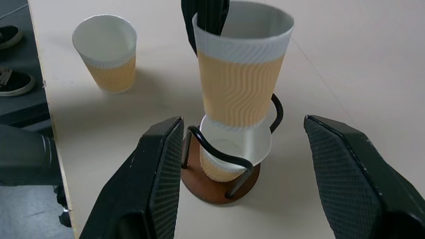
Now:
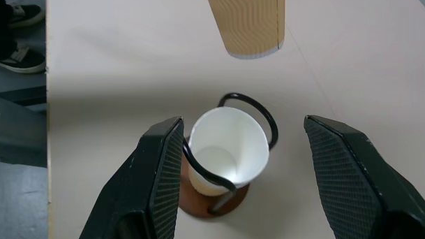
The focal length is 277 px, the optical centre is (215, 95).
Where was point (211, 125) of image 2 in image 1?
hidden
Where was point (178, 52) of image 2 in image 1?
[170, 49]
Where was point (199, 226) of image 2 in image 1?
[219, 212]
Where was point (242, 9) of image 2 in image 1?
moved
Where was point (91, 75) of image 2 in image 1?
[89, 83]
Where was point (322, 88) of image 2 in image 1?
[313, 65]
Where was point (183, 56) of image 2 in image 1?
[177, 53]
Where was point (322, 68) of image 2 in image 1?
[311, 47]
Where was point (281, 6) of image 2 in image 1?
moved
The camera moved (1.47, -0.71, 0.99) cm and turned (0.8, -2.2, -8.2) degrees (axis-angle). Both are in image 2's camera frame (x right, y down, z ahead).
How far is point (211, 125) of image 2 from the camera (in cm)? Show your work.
Same point in image 1: hidden, so can't triangulate
Depth by eye ≈ 28.9 cm
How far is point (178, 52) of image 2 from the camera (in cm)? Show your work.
Same point in image 1: (170, 49)
Lens distortion: small
Without the rotation = (170, 49) rotated by (-0.8, 2.2, 8.2) degrees = (188, 48)
Disparity in x = 188 - 178 = 10 px
Pixels from centre = 188 - 215 = -27 px
Depth = (focal length × move right - pixels from centre × move ahead) / disparity = (277 × 1.47 - (-27) × 0.99) / 10 = (407.19 - (-26.73)) / 10 = 433.92 / 10 = 43.4 cm
